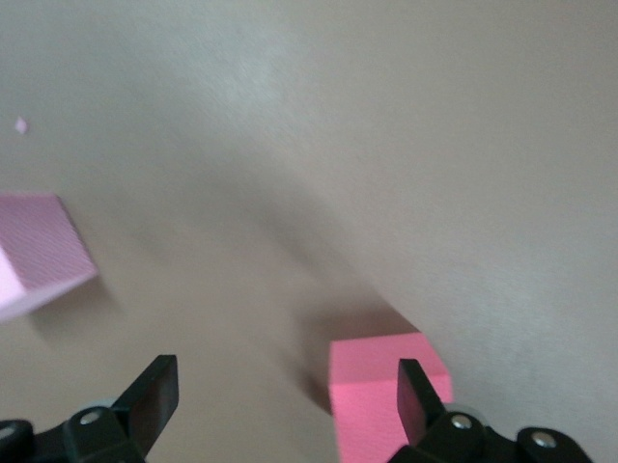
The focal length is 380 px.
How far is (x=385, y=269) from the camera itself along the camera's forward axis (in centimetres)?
24.1

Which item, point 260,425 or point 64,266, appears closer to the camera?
point 64,266

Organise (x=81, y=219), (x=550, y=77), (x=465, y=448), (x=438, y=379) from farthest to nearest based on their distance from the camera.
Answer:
(x=81, y=219) → (x=550, y=77) → (x=438, y=379) → (x=465, y=448)

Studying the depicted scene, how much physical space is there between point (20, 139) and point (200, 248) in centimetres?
14.1

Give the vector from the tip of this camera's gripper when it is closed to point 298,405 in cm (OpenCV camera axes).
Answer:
(0.1, 5.4, 9.0)

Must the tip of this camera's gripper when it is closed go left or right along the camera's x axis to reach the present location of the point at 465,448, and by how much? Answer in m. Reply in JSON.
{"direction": "right", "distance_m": 0.049}

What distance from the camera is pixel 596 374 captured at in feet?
0.785

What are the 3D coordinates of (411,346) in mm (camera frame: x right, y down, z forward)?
(60, 67, 225)

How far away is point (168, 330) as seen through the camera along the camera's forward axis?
0.836 ft

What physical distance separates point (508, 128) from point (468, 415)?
184 millimetres

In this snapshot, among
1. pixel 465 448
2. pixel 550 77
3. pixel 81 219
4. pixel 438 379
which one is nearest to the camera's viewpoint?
pixel 465 448

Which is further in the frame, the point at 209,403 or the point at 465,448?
the point at 209,403

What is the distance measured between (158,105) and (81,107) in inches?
2.06

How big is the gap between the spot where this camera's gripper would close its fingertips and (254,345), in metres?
0.093

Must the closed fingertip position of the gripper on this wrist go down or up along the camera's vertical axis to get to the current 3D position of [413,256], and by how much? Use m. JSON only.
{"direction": "up", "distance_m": 0.049}

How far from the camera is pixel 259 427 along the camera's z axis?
25.8 centimetres

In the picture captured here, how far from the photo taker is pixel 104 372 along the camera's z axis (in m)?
0.261

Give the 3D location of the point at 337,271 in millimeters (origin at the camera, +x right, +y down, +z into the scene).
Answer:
(16, 23, 243)

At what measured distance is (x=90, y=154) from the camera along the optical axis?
246 mm

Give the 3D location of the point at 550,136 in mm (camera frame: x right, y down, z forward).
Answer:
(145, -60, 226)

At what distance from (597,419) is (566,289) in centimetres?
8.9

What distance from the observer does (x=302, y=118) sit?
23.4 cm

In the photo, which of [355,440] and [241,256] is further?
[241,256]

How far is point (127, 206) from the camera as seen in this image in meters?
0.248

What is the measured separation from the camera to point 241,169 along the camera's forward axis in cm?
24.0

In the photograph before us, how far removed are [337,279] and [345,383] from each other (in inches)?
2.80

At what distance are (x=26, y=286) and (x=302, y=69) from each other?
0.199 m
